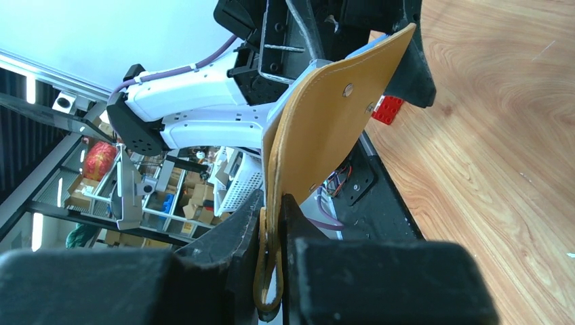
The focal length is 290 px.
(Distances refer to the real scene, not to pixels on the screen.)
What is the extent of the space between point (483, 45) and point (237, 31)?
29.3cm

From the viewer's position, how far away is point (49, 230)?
4035 millimetres

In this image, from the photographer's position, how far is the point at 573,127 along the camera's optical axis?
0.24 meters

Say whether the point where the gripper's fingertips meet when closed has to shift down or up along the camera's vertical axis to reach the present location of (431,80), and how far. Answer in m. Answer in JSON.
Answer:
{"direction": "up", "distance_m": 0.074}

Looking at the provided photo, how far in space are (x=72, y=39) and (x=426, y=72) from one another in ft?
2.56

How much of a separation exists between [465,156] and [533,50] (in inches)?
4.77

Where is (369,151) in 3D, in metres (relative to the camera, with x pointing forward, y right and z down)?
(0.489, 0.142, -0.016)

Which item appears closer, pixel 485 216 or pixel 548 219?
pixel 548 219

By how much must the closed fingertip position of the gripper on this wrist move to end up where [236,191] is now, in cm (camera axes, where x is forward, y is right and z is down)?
(80.1, -14.9, 8.3)

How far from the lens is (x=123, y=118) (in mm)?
435

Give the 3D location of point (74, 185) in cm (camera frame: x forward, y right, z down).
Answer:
(397.5, -290.1, 34.5)

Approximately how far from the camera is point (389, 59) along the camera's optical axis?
0.16 meters

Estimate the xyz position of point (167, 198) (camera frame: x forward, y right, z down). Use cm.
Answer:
(423.9, -170.5, 54.3)

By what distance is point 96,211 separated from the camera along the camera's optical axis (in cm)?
408.9

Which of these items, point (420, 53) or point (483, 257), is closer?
point (420, 53)

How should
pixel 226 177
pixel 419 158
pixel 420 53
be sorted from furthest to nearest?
pixel 226 177
pixel 419 158
pixel 420 53

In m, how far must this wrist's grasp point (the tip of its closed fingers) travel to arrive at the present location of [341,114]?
0.06

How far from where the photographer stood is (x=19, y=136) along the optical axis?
12.019ft

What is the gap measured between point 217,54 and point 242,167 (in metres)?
0.52

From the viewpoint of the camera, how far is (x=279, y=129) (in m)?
0.12

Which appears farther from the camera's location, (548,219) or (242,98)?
(242,98)

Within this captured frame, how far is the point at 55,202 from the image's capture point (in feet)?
12.89

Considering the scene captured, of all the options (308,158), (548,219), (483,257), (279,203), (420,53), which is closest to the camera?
(279,203)

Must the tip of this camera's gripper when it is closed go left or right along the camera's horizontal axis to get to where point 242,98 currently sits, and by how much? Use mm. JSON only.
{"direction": "left", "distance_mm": 51}

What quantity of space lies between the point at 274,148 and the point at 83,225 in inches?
200.04

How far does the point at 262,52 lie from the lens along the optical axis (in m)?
0.23
